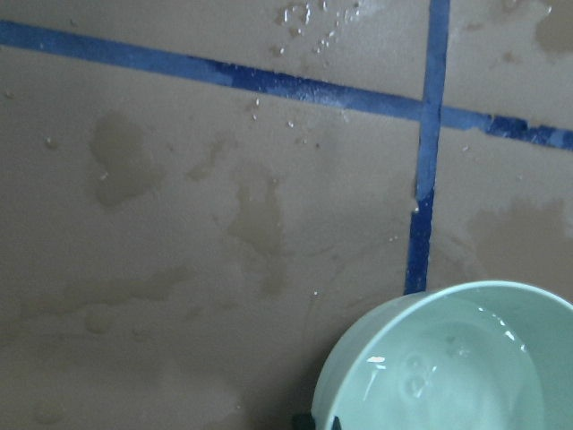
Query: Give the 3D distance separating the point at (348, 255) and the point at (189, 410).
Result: 9.1 centimeters
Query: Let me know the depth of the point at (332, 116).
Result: 18.4 centimeters
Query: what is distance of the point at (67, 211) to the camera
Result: 16.1 centimeters
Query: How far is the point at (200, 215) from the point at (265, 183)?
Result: 3.0 centimeters
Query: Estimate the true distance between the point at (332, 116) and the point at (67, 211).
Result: 11.6 centimeters
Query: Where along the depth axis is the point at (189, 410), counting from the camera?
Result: 16.6 centimeters
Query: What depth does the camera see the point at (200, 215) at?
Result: 17.1 centimeters
